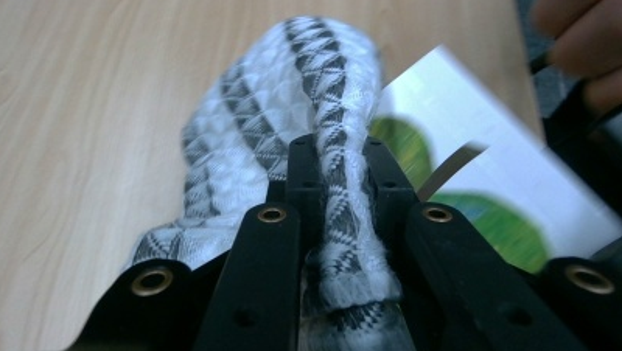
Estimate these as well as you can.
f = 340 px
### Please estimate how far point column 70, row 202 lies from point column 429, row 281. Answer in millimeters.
Approximately 248mm.

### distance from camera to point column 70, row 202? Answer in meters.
Around 0.228m.

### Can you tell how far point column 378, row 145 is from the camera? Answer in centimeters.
It's about 10.9cm away.

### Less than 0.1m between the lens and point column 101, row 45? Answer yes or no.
No.

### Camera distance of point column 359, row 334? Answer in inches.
Estimated at 2.8in.

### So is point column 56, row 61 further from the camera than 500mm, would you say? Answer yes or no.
No.

